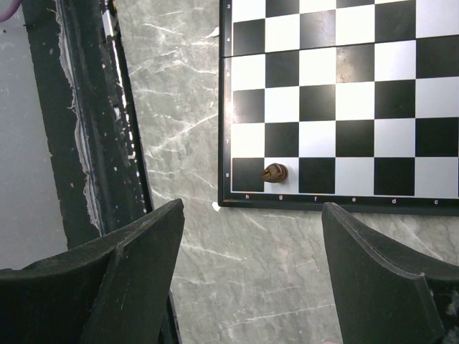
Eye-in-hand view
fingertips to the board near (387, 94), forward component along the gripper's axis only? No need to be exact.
0.13 m forward.

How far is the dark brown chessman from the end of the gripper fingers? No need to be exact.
The gap is 0.10 m.

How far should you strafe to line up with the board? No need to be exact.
Best guess: 0.11 m to the right.

